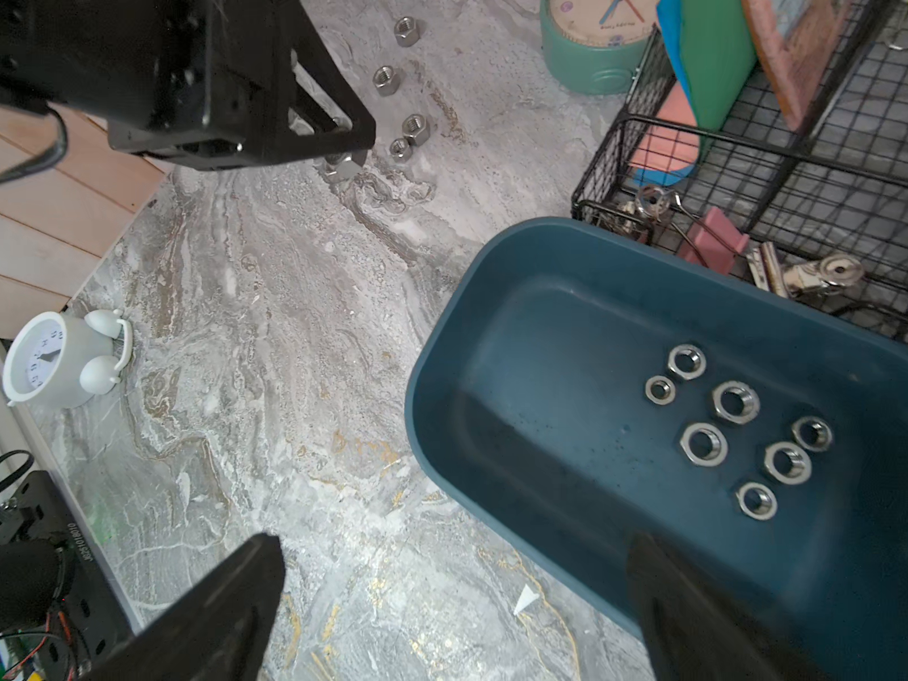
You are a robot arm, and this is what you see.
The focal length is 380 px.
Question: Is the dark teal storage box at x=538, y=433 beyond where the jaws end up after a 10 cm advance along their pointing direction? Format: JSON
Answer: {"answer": true}

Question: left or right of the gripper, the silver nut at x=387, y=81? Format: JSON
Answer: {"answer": "left"}

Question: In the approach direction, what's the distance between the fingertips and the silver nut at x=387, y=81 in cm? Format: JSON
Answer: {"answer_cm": 39.4}

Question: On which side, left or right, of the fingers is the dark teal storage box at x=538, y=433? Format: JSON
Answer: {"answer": "right"}

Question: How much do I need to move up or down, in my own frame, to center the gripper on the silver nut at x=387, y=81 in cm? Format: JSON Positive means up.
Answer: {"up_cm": 13.1}

